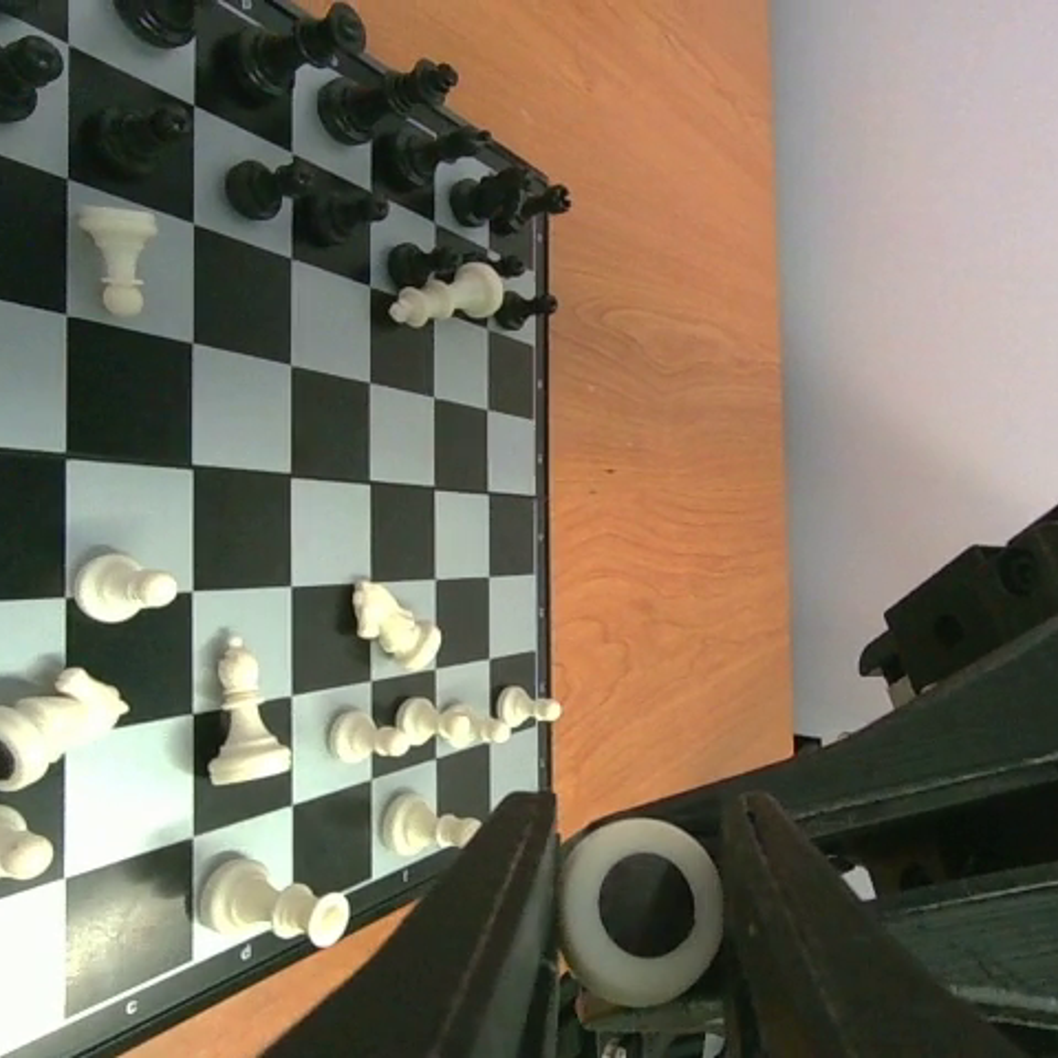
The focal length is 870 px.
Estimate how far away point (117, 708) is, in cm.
19.8
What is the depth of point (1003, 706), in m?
0.111
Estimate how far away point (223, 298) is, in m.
0.232
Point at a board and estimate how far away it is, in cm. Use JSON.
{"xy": [261, 439], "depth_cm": 24.1}
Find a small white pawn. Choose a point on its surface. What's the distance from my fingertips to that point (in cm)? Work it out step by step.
Where the fingertips would meet: pixel (640, 847), depth ≈ 9.5 cm
Small white pawn: pixel (113, 589), depth ≈ 19.6 cm
Ahead = object depth - fingertip depth = 19.6 - 9.5 = 10.1 cm
Right of the fingertips ≈ -12.0 cm
Down from the fingertips ≈ -2.1 cm
Total distance = √(ahead² + right² + down²) = √(10.1² + (-12.0)² + (-2.1)²) = 15.8 cm
